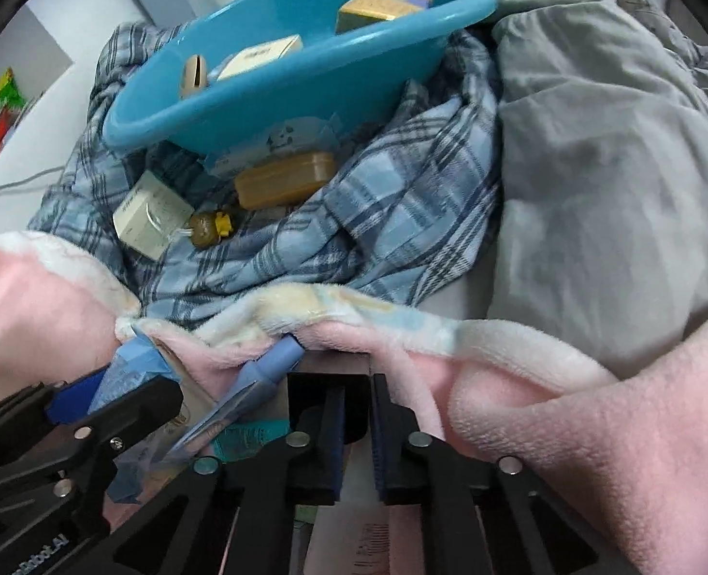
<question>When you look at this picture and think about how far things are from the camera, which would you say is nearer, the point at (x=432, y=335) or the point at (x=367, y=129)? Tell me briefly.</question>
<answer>The point at (x=432, y=335) is the nearer one.</answer>
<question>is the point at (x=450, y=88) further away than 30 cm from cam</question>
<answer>no</answer>
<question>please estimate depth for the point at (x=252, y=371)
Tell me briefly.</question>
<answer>It's about 13.5 cm away.</answer>
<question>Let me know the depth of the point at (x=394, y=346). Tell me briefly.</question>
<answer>13.7 cm, roughly.</answer>
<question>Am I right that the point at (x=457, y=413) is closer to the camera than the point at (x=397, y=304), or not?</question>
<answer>yes</answer>
